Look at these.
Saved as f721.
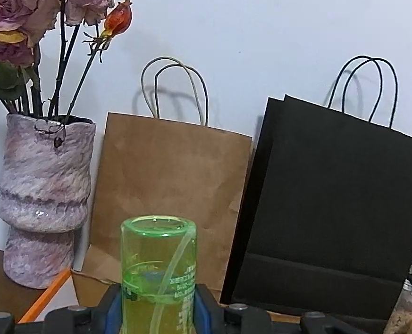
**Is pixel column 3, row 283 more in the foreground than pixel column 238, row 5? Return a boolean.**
true

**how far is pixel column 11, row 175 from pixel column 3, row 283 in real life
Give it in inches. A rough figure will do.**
6 in

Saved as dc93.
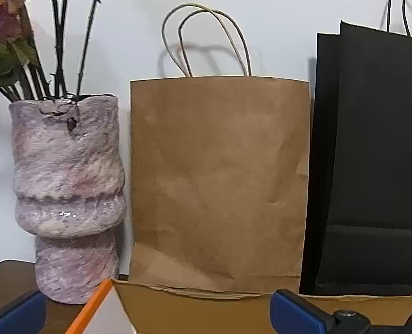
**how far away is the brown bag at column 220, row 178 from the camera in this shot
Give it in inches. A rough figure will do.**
15 in

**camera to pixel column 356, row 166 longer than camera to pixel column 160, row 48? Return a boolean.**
false

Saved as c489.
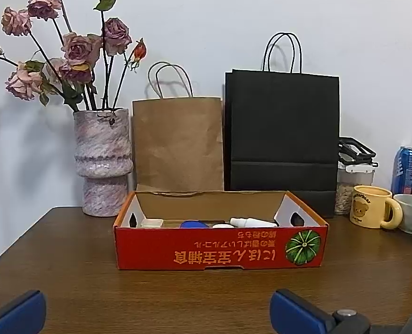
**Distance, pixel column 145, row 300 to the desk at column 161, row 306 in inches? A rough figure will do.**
1 in

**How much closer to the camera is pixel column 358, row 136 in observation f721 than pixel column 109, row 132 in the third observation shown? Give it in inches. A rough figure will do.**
12 in

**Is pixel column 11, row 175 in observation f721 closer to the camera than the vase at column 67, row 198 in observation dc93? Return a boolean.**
false

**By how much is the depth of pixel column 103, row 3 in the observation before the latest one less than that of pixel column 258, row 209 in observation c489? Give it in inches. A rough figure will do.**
13 in

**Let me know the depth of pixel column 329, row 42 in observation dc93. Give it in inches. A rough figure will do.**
14 in

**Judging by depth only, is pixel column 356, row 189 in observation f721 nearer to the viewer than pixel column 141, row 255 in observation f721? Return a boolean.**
false

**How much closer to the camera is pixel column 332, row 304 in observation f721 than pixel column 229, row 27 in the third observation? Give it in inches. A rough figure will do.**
15 in

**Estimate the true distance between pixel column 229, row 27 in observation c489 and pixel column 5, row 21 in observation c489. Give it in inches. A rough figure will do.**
20 in

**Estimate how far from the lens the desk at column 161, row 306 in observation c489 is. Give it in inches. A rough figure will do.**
16 in

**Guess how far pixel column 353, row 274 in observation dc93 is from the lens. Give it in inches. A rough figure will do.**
13 in

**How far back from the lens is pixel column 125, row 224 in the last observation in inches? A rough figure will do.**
22 in

